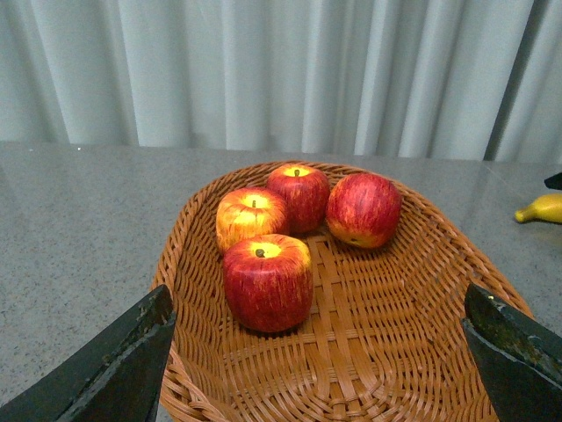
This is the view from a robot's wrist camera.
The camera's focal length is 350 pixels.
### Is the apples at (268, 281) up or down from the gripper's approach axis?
Move the gripper down.

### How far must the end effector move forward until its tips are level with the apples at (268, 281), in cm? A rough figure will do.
The apples at (268, 281): 10 cm.

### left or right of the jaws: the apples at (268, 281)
Left, that's it.

